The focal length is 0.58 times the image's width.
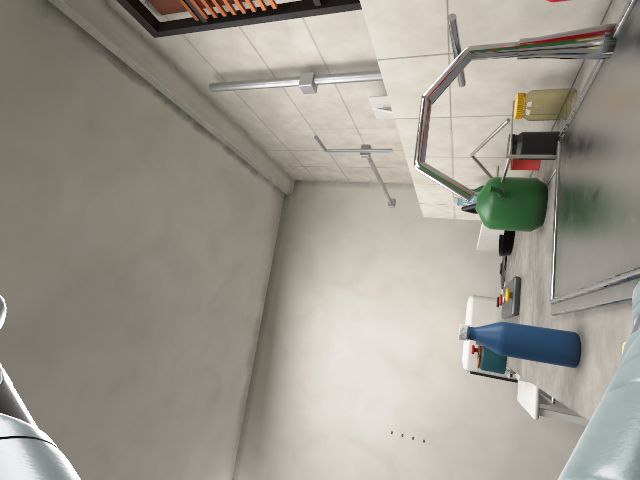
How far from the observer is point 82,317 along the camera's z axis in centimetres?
171.1

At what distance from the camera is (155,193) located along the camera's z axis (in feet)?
6.72

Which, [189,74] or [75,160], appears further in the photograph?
[189,74]

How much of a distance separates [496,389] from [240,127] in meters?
2.48

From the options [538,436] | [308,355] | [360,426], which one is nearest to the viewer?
[538,436]

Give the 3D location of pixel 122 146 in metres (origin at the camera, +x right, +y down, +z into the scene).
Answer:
(-0.952, -0.450, 1.831)

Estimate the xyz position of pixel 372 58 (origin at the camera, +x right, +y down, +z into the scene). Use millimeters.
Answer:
(233, -805, 1685)

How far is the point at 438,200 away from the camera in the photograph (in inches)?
78.84

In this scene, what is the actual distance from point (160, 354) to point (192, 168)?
43.56 inches

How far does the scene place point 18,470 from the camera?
0.06 meters

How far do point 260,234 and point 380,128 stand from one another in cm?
135.2

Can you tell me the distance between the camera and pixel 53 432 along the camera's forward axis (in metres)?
1.63

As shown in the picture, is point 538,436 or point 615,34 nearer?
point 615,34

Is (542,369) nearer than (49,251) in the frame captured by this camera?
Yes

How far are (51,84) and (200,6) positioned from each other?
0.67m

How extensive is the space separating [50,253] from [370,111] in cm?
168.1

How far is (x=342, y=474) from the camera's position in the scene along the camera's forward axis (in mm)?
2770

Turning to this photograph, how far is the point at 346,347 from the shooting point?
9.741 feet

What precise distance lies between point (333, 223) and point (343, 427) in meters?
1.60

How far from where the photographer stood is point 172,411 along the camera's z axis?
7.602ft

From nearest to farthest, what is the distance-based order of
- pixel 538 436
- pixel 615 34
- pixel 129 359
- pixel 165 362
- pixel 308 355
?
1. pixel 615 34
2. pixel 129 359
3. pixel 165 362
4. pixel 538 436
5. pixel 308 355

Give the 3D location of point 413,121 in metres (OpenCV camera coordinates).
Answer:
(0.313, -0.396, 1.270)

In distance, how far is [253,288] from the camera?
121.88 inches
